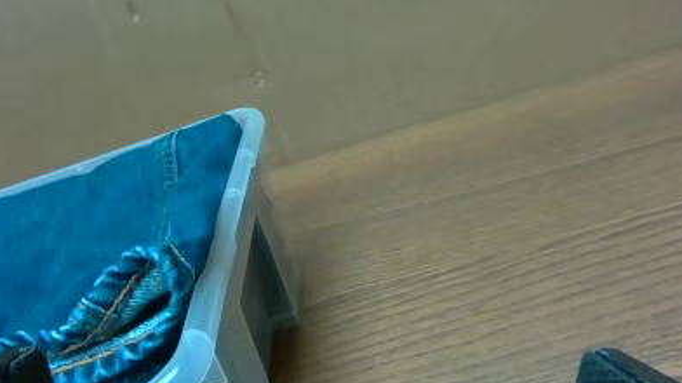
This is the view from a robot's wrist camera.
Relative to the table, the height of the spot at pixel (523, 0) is 9.3 cm.
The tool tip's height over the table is 18.4 cm.
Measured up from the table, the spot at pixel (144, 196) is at 12.4 cm.
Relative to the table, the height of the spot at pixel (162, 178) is 12.9 cm.
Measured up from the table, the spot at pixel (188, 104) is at 10.0 cm.
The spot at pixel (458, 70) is 4.4 cm above the table.
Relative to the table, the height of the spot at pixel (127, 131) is 9.4 cm.
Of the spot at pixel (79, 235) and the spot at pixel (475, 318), the spot at pixel (475, 318) is lower.
